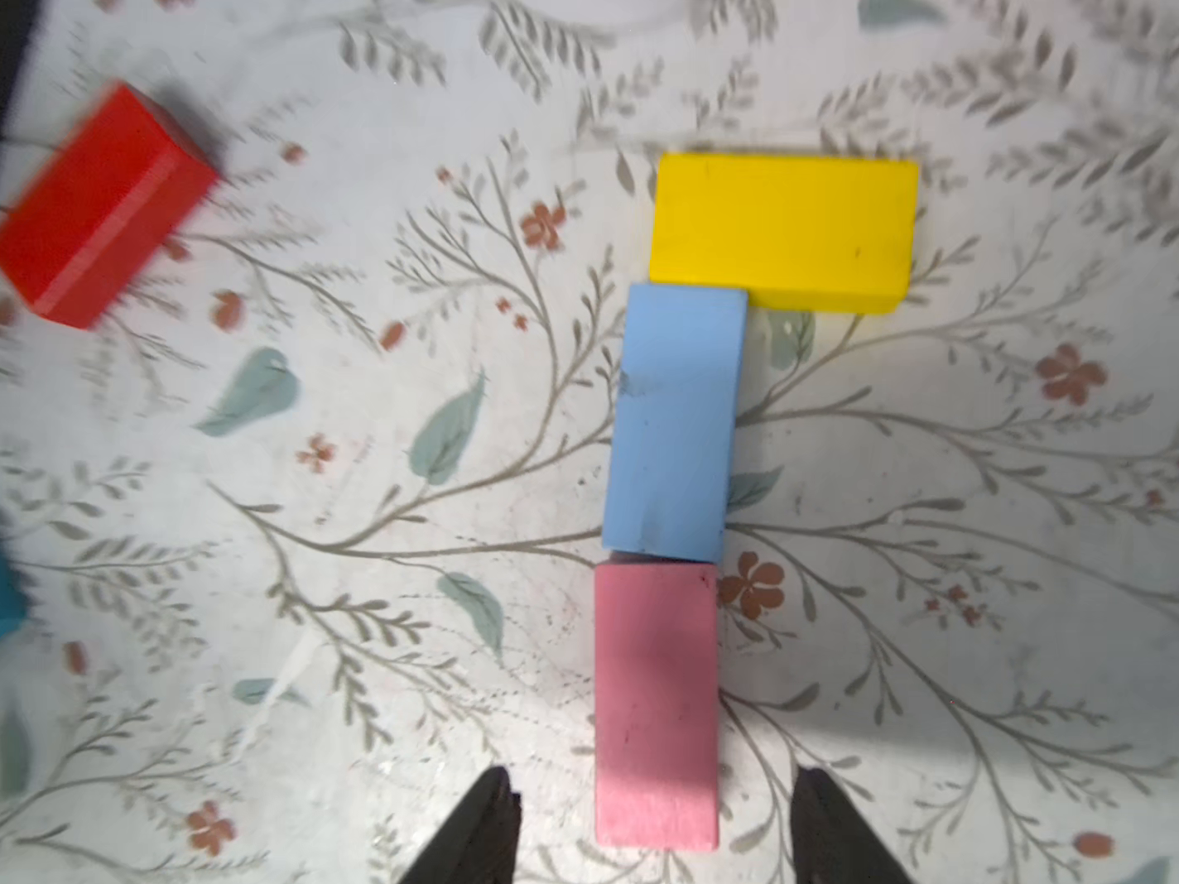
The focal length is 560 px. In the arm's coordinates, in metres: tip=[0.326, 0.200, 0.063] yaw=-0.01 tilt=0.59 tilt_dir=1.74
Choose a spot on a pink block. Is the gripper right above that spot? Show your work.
Pink block: pixel (652, 600)
Spot straight below the gripper: (679, 737)
Offset right in the image: about -0.005 m
Offset up in the image: about 0.029 m
Image right, in the arm's axes = (cos(yaw), sin(yaw)) = (cos(-0.01), sin(-0.01)) = (1.000, -0.010)
Image up, in the arm's axes = (-sin(yaw), cos(yaw)) = (0.010, 1.000)
Move = offset right * image right + offset up * image up = -0.005 * (1.000, -0.010) + 0.029 * (0.010, 1.000) = (-0.005, 0.029) m
Target = tip + move = (0.326, 0.200) + (-0.005, 0.029) = (0.321, 0.229) m
Distance to move = sqrt((-0.005)^2 + 0.029^2) = 0.029 m
Lined up (within 0.02 m)? 0.029 >= 0.02, so no
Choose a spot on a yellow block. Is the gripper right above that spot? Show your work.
Yellow block: pixel (785, 228)
Spot straight below the gripper: (679, 737)
Offset right in the image: about 0.026 m
Offset up in the image: about 0.110 m
Image right, in the arm's axes = (cos(yaw), sin(yaw)) = (cos(-0.01), sin(-0.01)) = (1.000, -0.010)
Image up, in the arm's axes = (-sin(yaw), cos(yaw)) = (0.010, 1.000)
Move = offset right * image right + offset up * image up = 0.026 * (1.000, -0.010) + 0.110 * (0.010, 1.000) = (0.027, 0.110) m
Target = tip + move = (0.326, 0.200) + (0.027, 0.110) = (0.353, 0.310) m
Distance to move = sqrt(0.027^2 + 0.110^2) = 0.113 m
Lined up (within 0.02 m)? 0.113 >= 0.02, so no
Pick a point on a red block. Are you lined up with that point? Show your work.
Red block: pixel (117, 189)
Spot straight below the gripper: (679, 737)
Offset right in the image: about -0.154 m
Offset up in the image: about 0.130 m
Image right, in the arm's axes = (cos(yaw), sin(yaw)) = (cos(-0.01), sin(-0.01)) = (1.000, -0.010)
Image up, in the arm's axes = (-sin(yaw), cos(yaw)) = (0.010, 1.000)
Move = offset right * image right + offset up * image up = -0.154 * (1.000, -0.010) + 0.130 * (0.010, 1.000) = (-0.153, 0.132) m
Target = tip + move = (0.326, 0.200) + (-0.153, 0.132) = (0.173, 0.332) m
Distance to move = sqrt((-0.153)^2 + 0.132^2) = 0.202 m
Lined up (within 0.02 m)? 0.202 >= 0.02, so no
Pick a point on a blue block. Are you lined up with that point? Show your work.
Blue block: pixel (685, 324)
Spot straight below the gripper: (679, 737)
Offset right in the image: about 0.002 m
Offset up in the image: about 0.090 m
Image right, in the arm's axes = (cos(yaw), sin(yaw)) = (cos(-0.01), sin(-0.01)) = (1.000, -0.010)
Image up, in the arm's axes = (-sin(yaw), cos(yaw)) = (0.010, 1.000)
Move = offset right * image right + offset up * image up = 0.002 * (1.000, -0.010) + 0.090 * (0.010, 1.000) = (0.003, 0.090) m
Target = tip + move = (0.326, 0.200) + (0.003, 0.090) = (0.329, 0.290) m
Distance to move = sqrt(0.003^2 + 0.090^2) = 0.090 m
Lined up (within 0.02 m)? 0.090 >= 0.02, so no
